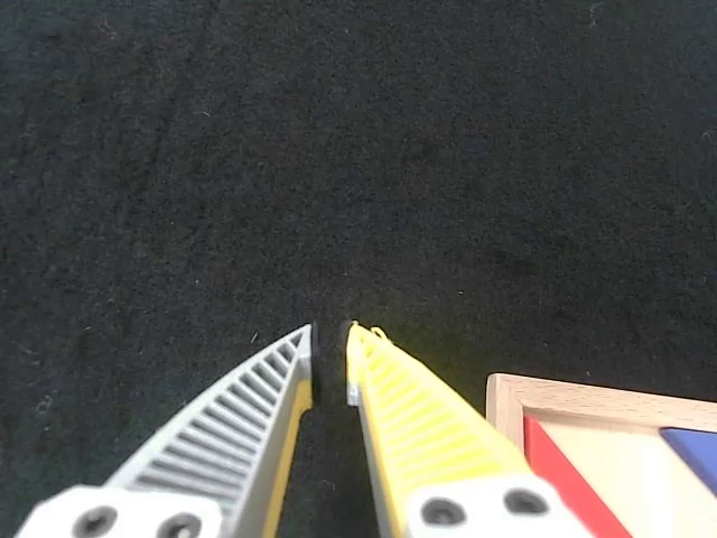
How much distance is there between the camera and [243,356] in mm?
174

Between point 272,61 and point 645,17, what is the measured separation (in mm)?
200

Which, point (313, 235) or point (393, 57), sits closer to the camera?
point (313, 235)

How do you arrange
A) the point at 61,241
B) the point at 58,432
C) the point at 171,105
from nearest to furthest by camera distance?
the point at 58,432, the point at 61,241, the point at 171,105

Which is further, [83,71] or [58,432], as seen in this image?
[83,71]

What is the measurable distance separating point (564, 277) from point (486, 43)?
0.397 feet

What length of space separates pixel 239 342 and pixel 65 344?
0.183 ft

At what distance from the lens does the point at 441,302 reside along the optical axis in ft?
0.628

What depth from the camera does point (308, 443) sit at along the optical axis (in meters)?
0.166

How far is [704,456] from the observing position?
0.177 metres

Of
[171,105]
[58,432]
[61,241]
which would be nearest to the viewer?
[58,432]

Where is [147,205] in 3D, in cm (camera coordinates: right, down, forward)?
(-7.5, -2.1, 19.1)

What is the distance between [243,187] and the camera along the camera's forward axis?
7.84 inches

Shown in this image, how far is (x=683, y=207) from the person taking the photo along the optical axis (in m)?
0.223

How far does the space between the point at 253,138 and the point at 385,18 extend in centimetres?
9.4

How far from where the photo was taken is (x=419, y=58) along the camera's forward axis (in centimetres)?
23.7

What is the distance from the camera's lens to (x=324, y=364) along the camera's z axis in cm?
17.6

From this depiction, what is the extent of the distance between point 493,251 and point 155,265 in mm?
128

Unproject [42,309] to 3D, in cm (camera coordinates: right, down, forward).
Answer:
(-10.2, 1.6, 17.2)

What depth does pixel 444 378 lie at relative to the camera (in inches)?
7.10

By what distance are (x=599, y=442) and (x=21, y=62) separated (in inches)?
10.44

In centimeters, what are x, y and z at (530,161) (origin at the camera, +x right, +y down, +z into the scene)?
(8.0, -4.4, 22.2)

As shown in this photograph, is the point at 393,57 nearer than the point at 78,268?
No
